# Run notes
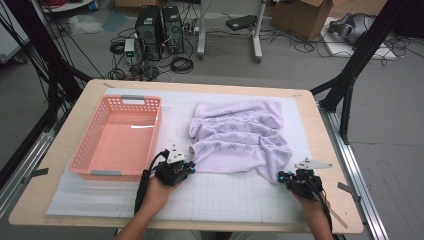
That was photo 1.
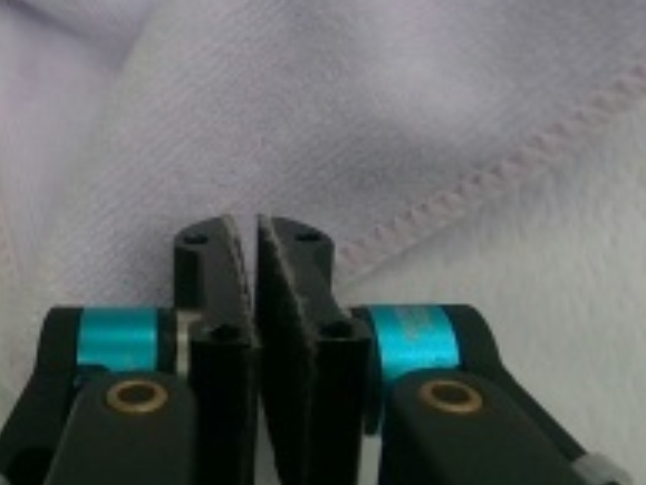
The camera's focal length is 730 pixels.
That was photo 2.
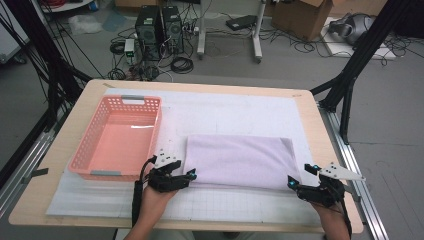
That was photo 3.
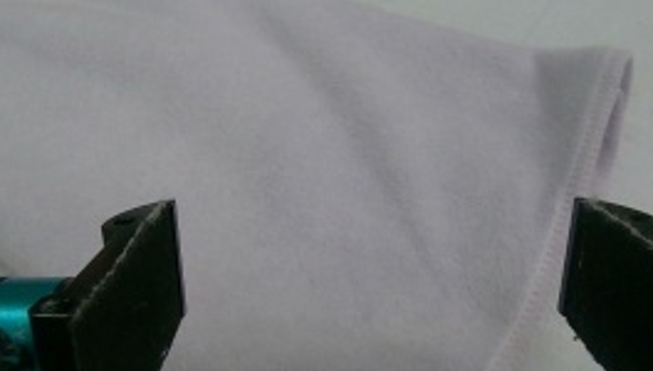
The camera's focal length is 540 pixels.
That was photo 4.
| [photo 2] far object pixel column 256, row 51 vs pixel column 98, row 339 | Pixel column 256, row 51 |
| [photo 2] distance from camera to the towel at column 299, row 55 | 13 cm |
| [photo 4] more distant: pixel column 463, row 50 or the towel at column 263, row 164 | Pixel column 463, row 50 |
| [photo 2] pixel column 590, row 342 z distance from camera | 12 cm |
